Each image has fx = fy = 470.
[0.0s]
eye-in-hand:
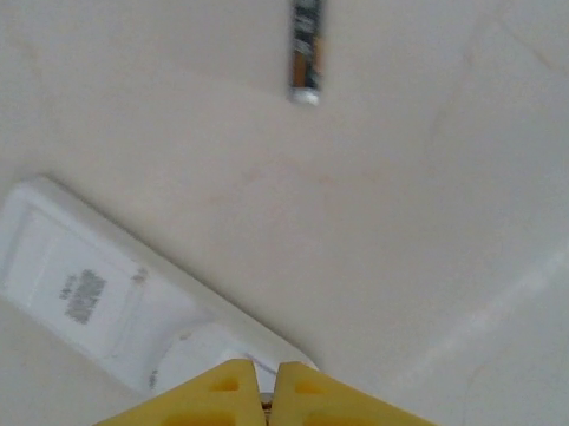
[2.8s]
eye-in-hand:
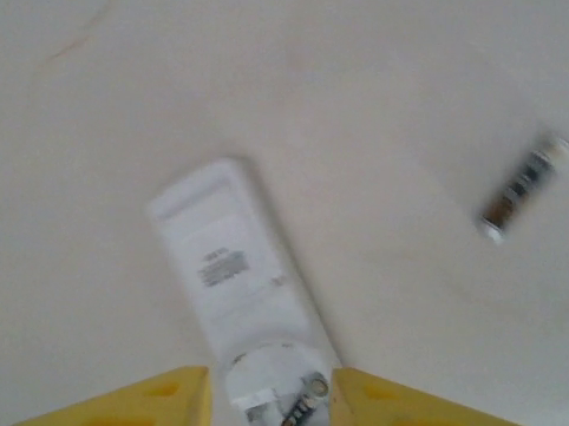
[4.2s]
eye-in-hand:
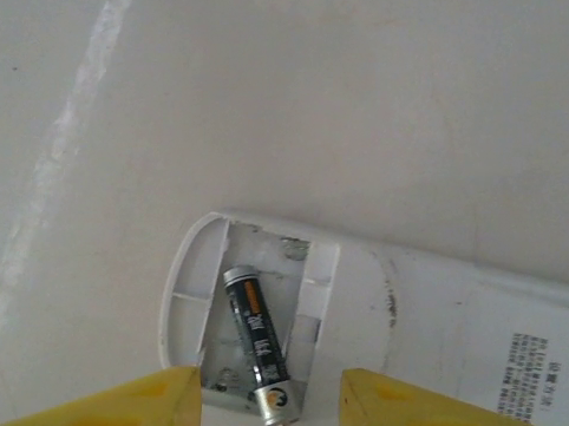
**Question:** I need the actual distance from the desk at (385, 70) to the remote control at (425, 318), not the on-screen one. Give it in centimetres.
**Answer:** 7.3

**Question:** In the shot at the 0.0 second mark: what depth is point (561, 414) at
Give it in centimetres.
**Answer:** 16.6

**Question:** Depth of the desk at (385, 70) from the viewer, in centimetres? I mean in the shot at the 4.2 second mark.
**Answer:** 14.1

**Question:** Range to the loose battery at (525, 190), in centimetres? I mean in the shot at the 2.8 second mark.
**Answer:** 18.1

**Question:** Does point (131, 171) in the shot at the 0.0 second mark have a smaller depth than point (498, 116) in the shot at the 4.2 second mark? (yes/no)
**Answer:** No

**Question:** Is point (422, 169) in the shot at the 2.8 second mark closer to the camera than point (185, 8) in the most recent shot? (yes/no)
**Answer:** No

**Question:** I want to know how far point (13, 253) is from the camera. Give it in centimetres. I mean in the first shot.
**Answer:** 17.7

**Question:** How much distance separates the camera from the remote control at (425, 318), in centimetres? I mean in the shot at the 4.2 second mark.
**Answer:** 12.4

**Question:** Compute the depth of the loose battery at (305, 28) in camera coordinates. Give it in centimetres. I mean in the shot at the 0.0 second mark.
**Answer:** 14.3

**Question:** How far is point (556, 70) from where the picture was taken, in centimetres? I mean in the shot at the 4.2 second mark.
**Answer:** 14.4

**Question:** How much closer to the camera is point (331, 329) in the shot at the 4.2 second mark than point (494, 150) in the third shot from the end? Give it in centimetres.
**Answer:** 2.8

